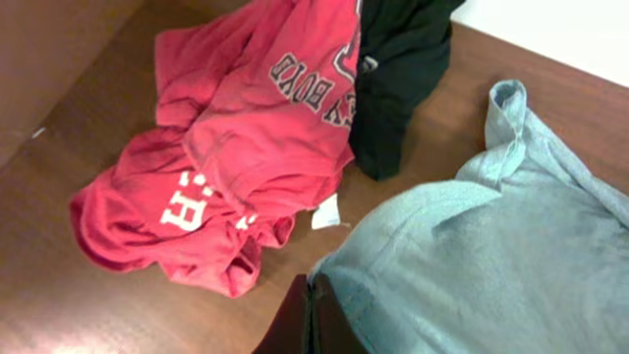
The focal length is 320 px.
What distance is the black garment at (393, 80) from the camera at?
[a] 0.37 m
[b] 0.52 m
a
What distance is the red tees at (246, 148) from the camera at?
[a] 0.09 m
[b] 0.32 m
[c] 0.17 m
b
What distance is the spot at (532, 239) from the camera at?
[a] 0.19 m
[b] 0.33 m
b
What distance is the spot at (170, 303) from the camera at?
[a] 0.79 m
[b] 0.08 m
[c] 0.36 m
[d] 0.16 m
c
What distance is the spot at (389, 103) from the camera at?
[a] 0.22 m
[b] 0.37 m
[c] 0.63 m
b
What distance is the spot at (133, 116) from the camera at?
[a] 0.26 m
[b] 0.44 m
b
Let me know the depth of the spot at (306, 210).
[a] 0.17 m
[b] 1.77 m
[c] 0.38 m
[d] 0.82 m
c
